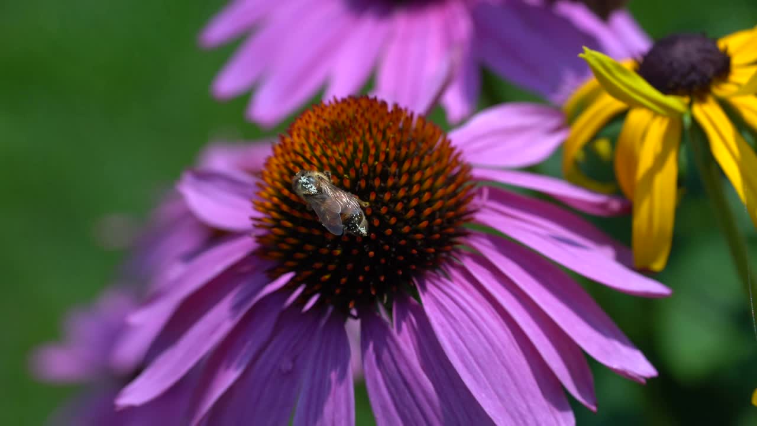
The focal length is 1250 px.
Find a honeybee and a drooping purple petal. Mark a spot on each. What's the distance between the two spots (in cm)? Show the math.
Honeybee: at (331, 203), depth ~ 18.4 cm
Drooping purple petal: at (575, 256), depth ~ 18.8 cm
Offset across the image ~ 3.8 cm
Depth offset = 18.8 - 18.4 = 0.4 cm
Straight-line distance = sqrt(offset across the image**2 + depth offset**2) = sqrt(3.8**2 + 0.4**2) = 3.8 cm
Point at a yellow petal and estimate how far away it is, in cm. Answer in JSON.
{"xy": [656, 193], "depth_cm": 18.1}
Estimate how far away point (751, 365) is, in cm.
22.9
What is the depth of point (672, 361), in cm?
24.1
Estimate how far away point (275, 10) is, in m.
0.271
